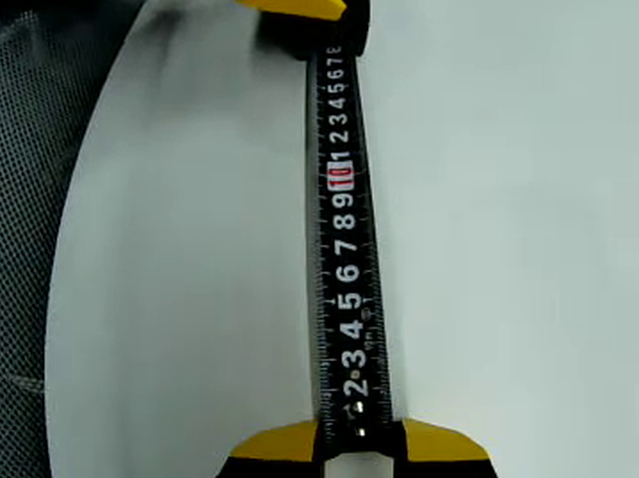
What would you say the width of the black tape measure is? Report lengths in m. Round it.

0.02 m.

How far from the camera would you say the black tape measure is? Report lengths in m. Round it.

0.11 m.

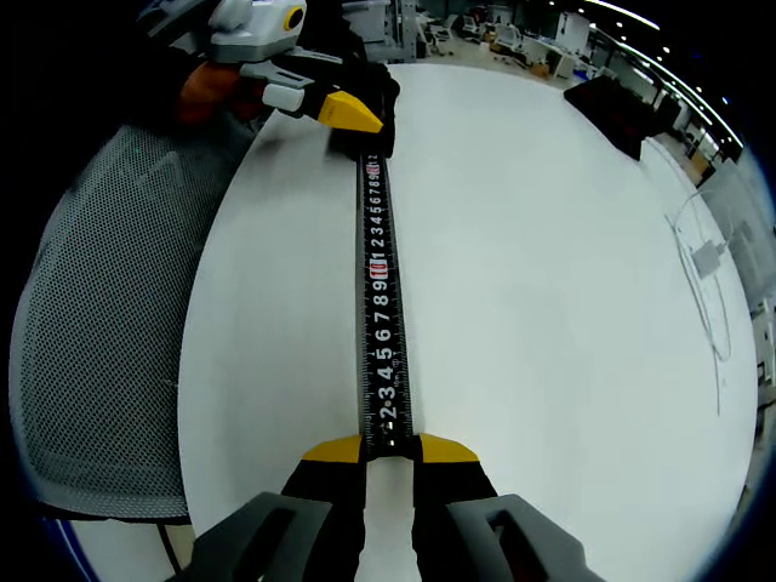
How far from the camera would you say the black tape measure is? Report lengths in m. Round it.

0.11 m.

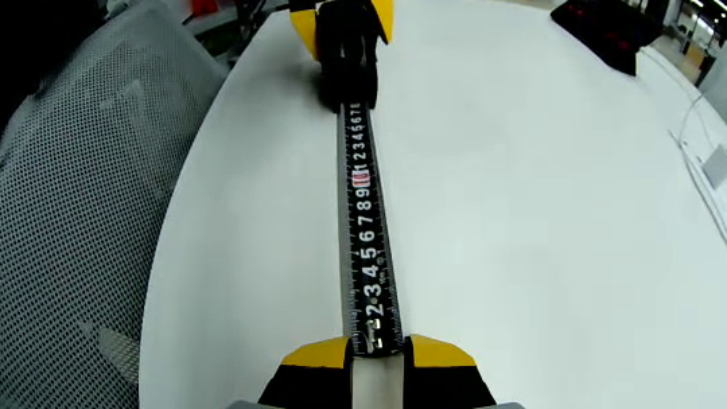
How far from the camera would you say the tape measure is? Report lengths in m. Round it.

0.12 m.

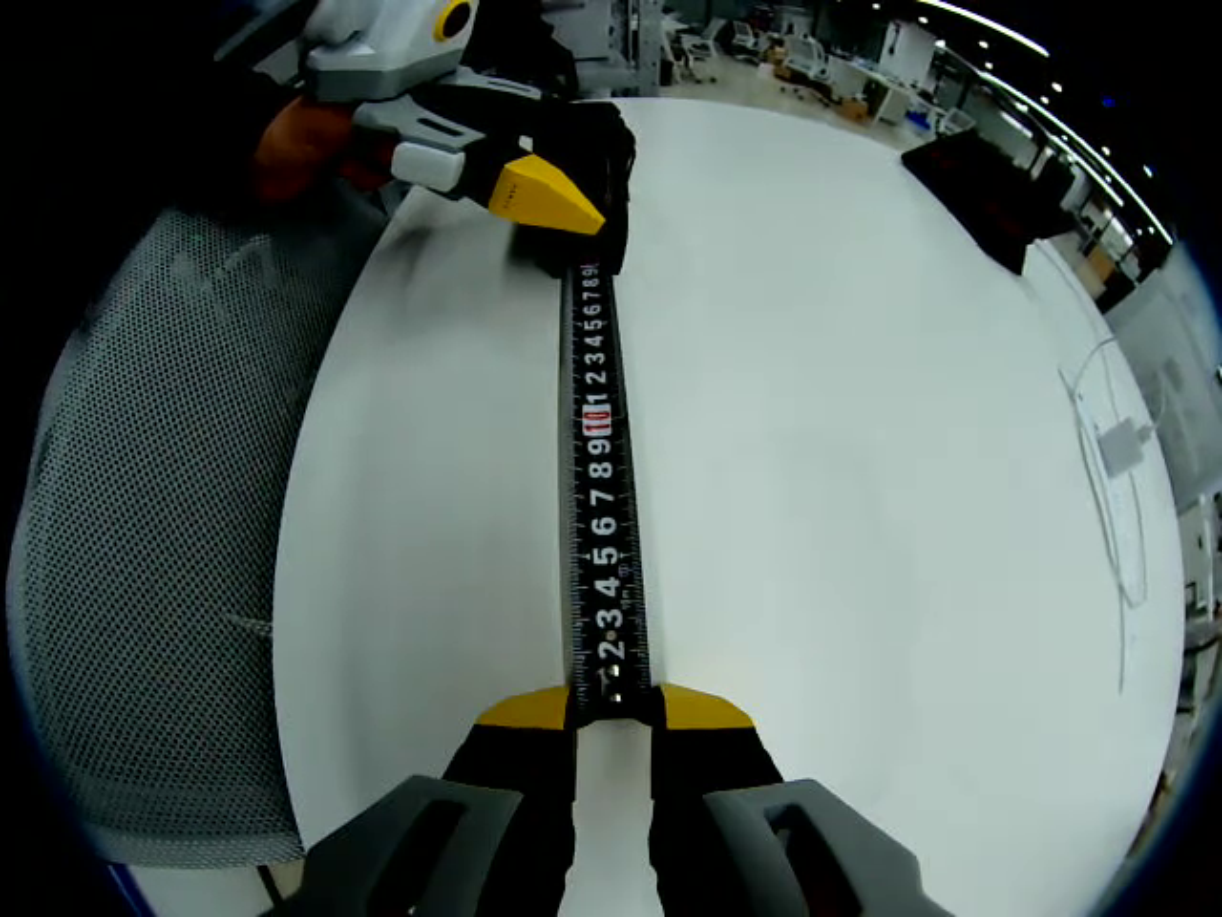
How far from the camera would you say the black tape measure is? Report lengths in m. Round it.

0.11 m.

